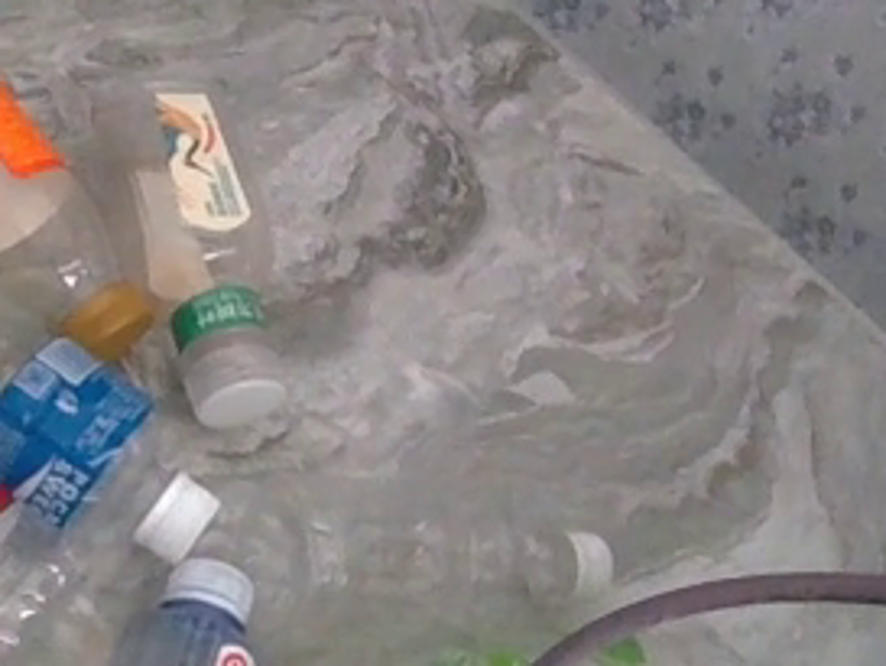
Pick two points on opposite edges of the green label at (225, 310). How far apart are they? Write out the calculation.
Actual span ≈ 3.7 cm
Opposite edges: (173, 325), (258, 301)
Span in the image = sqrt((258 - 173)^2 + (325 - 301)^2) = 88 px
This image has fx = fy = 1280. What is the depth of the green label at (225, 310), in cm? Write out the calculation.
Distance = focal length * actual span / span in the image = 1280 * 3.7 / 88 = 53.8 cm
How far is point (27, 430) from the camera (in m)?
0.457
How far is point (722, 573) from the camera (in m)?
0.617
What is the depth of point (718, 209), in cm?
78.6
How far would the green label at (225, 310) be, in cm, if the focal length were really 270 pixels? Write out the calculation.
Distance = focal length * actual span / span in the image = 270 * 3.7 / 88 = 11.4 cm
